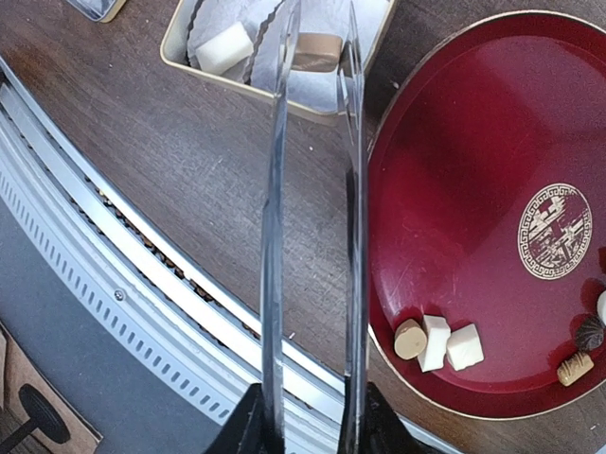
The straight-line distance between the gripper tips and the red plate @ (489, 158) is 0.175 m.
